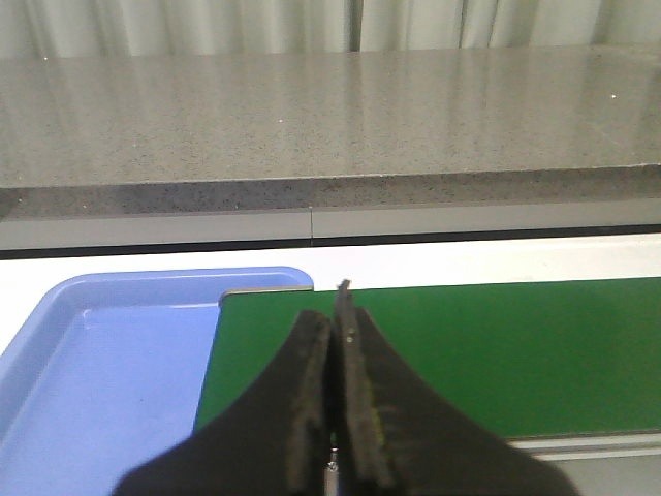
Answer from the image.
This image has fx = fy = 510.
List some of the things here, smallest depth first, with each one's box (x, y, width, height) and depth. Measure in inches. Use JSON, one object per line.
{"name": "green board", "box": [196, 278, 465, 159], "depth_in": 14.1}
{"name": "blue plastic tray", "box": [0, 268, 312, 228], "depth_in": 17.5}

